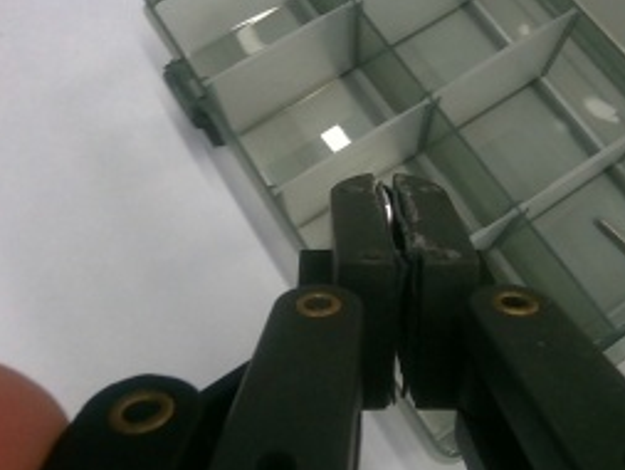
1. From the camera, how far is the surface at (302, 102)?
0.230 meters
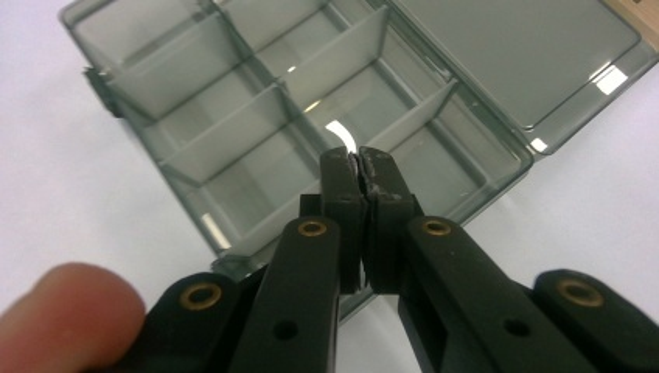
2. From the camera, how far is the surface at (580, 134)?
0.183 meters
